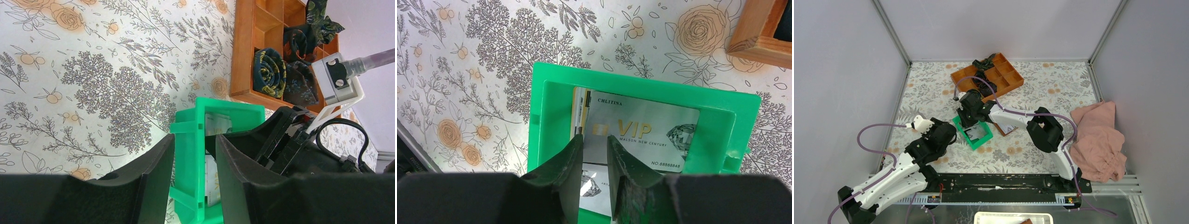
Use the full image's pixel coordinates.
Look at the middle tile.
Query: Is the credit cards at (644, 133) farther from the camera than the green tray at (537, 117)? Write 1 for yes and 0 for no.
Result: 1
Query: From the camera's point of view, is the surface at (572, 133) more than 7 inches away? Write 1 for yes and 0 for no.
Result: 0
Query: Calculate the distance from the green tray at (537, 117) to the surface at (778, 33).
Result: 145 millimeters.
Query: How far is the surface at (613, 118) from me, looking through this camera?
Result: 147 millimeters.
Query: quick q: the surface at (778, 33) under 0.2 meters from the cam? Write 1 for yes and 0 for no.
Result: 1
